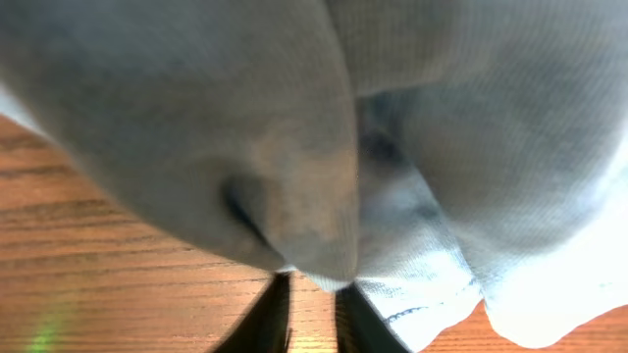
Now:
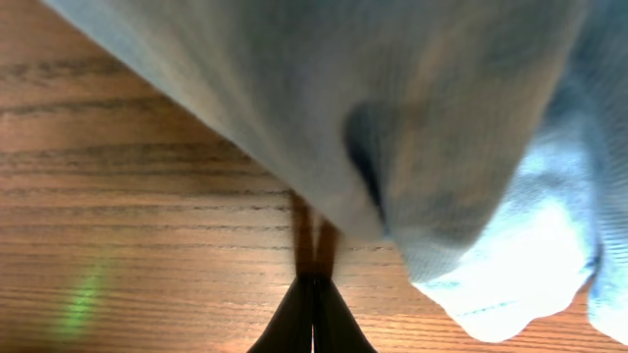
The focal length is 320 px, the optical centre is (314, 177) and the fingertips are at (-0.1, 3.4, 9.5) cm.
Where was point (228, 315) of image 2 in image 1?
[178, 349]
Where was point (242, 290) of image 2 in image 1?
[188, 324]
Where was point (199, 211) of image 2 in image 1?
[136, 255]
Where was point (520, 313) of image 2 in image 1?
[439, 317]
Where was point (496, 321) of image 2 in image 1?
[422, 323]
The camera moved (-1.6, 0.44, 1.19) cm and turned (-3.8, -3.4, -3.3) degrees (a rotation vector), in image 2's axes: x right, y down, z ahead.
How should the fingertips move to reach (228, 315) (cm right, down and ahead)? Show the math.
In image 1: (178, 349)
Lens distortion: small
With the camera's turn undone = (178, 349) rotated by (3.8, 3.4, 3.3) degrees = (195, 312)
Shift in x = 195 - 228 = -33 px
Pixels from centre = 195 - 314 = -119 px
Depth = (focal length * move right - pixels from centre * move ahead) / shift = (320 * (-1.6) - (-119) * 1.19) / (-33) = (-512 - (-141.61)) / (-33) = -370.39 / (-33) = 11.2 cm
Right of the camera = (x - centre x) * depth / focal length = (228 - 314) * 11.2 / 320 = -3.0 cm
Down from the camera = (y - centre y) * depth / focal length = (315 - 177) * 11.2 / 320 = 4.8 cm
From the fingertips = (right, down, depth) - fingertips = (-3.0, 4.8, 11.2) - (-0.1, 3.4, 9.5) = (-2.9, 1.4, 1.7) cm
Between the fingers? no
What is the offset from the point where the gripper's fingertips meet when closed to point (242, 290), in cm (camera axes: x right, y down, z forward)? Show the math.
In image 1: (188, 324)
Lens distortion: small
With the camera's turn undone = (188, 324) rotated by (3.8, 3.4, 3.3) degrees = (205, 290)
Shift in x = 205 - 242 = -37 px
Pixels from centre = 205 - 314 = -109 px
Depth = (focal length * move right - pixels from centre * move ahead) / shift = (320 * (-1.6) - (-109) * 1.19) / (-37) = (-512 - (-129.71)) / (-37) = -382.29 / (-37) = 10.3 cm
Right of the camera = (x - centre x) * depth / focal length = (242 - 314) * 10.3 / 320 = -2.3 cm
Down from the camera = (y - centre y) * depth / focal length = (290 - 177) * 10.3 / 320 = 3.6 cm
From the fingertips = (right, down, depth) - fingertips = (-2.3, 3.6, 10.3) - (-0.1, 3.4, 9.5) = (-2.2, 0.2, 0.8) cm
Between the fingers? maybe
